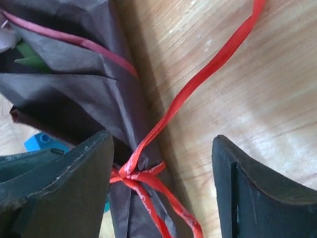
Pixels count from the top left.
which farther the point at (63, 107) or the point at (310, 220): The point at (63, 107)
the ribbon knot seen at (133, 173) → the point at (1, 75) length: 105 mm
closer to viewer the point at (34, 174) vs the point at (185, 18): The point at (34, 174)
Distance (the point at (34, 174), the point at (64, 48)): 101 mm
